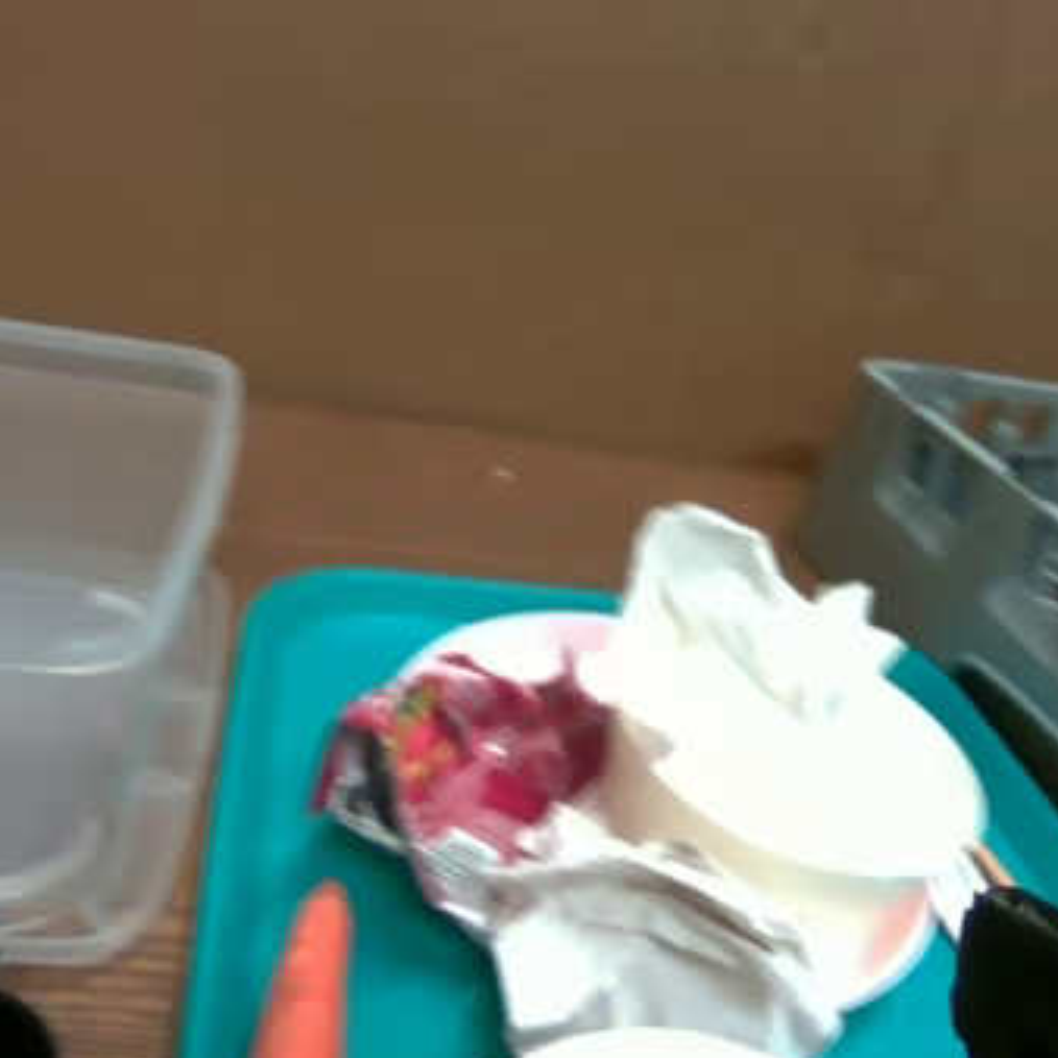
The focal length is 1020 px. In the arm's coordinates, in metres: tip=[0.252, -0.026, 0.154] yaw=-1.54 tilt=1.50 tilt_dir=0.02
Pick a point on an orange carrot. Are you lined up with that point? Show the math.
Orange carrot: pixel (317, 975)
Where the gripper would land if it went straight down: below the picture
Offset right in the picture ≈ -0.011 m
Offset up in the picture ≈ 0.103 m
Picture right, in the arm's axes = (cos(yaw), sin(yaw)) = (cos(-1.54), sin(-1.54)) = (0.031, -1.000)
Picture up, in the arm's axes = (-sin(yaw), cos(yaw)) = (1.000, 0.031)
Move = offset right × picture right + offset up × picture up = -0.011 × (0.031, -1.000) + 0.103 × (1.000, 0.031) = (0.103, 0.014) m
New position = tip + move = (0.252, -0.026) + (0.103, 0.014) = (0.355, -0.012) m
Length of the move = √(0.103² + 0.014²) = 0.104 m
Lined up (within 0.02 m)? 0.104 ≥ 0.02, so no
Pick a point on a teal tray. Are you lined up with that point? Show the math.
Teal tray: pixel (336, 624)
Where the gripper would land if it went straight down: below the picture
Offset right in the picture ≈ -0.026 m
Offset up in the picture ≈ 0.281 m
Picture right, in the arm's axes = (cos(yaw), sin(yaw)) = (cos(-1.54), sin(-1.54)) = (0.031, -1.000)
Picture up, in the arm's axes = (-sin(yaw), cos(yaw)) = (1.000, 0.031)
Move = offset right × picture right + offset up × picture up = -0.026 × (0.031, -1.000) + 0.281 × (1.000, 0.031) = (0.280, 0.035) m
New position = tip + move = (0.252, -0.026) + (0.280, 0.035) = (0.532, 0.009) m
Length of the move = √(0.280² + 0.035²) = 0.282 m
Lined up (within 0.02 m)? 0.282 ≥ 0.02, so no
